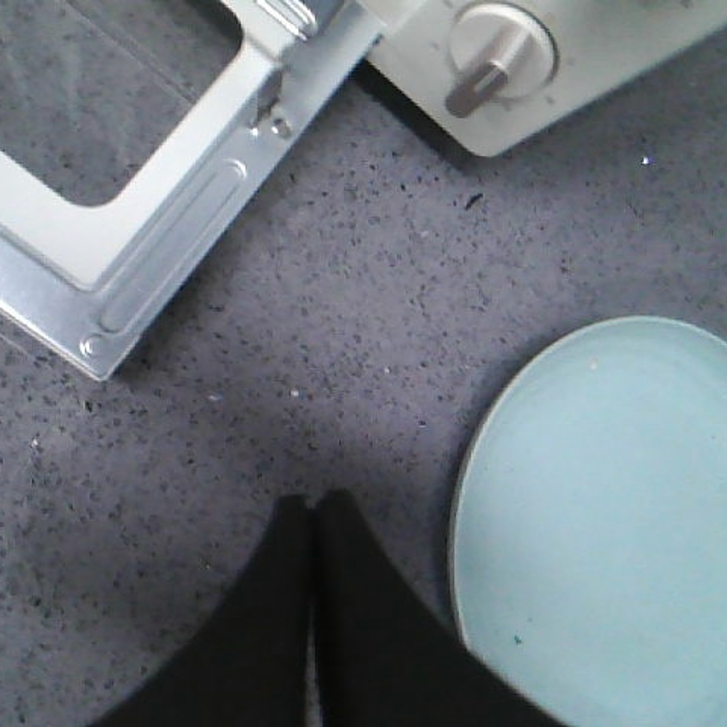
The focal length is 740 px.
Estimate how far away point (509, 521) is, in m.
0.311
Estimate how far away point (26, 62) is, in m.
0.264
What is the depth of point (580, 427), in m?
0.330
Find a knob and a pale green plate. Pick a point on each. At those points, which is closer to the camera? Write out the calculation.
Knob: at (503, 52), depth ≈ 22.9 cm
Pale green plate: at (627, 529), depth ≈ 33.4 cm
Compare the depths: 22.9 < 33.4
Closer to the camera: knob
